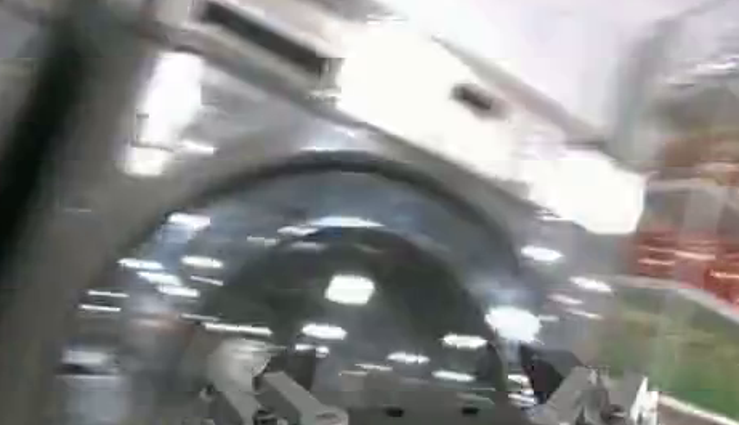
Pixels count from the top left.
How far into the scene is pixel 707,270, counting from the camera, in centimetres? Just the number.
143.6
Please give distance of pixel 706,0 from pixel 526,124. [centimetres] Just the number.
175.9
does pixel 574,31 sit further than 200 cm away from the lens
No
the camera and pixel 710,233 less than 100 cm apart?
No
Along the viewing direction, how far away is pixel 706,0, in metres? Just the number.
1.850
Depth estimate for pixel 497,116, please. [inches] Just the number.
22.5
